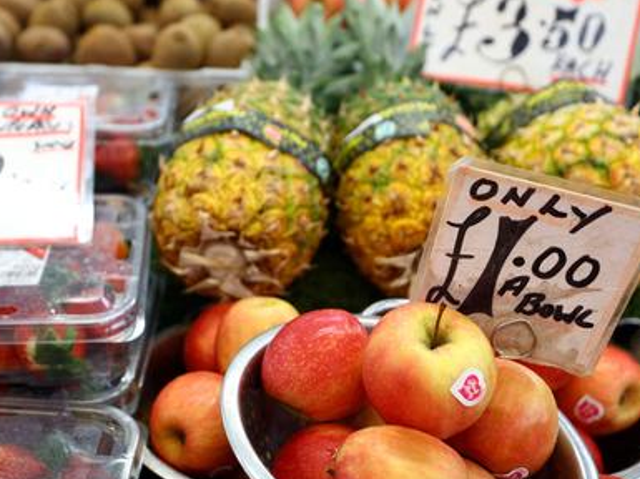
Query: camera to the clear plastic container @ 12,311 distance pls
Reply in plain English.
Result: Along the camera's viewing axis, the clear plastic container @ 12,311 is 0.555 m out.
Query: Compute the depth of the pineapple @ 393,147 in camera coordinates. Reply in plain English.
Result: The pineapple @ 393,147 lies at roughly 0.625 m from the camera.
Query: The spot at pixel 333,85 is how far from the pineapple @ 393,147? Reply in plain English.
Result: distance from the pineapple @ 393,147 to the spot at pixel 333,85 is roughly 0.143 m
Query: For the log: distance between the apple @ 429,370 and the clear plastic container @ 12,311? Reply in plain English.
Result: The apple @ 429,370 and the clear plastic container @ 12,311 sit about 0.281 m from each other.
Query: Quick one: depth of the apple @ 429,370? Reply in plain English.
Result: Measured from the camera, the apple @ 429,370 is 0.381 m away.
Query: In terms of distance from the camera, does the spot at pixel 492,300 exceed the spot at pixel 333,85? Write 1 for yes and 0 for no.
Result: 0
Query: Along the viewing direction, how far away is the spot at pixel 55,291? Reply in plain English.
Result: Looking through the camera, the spot at pixel 55,291 is about 0.567 m away.
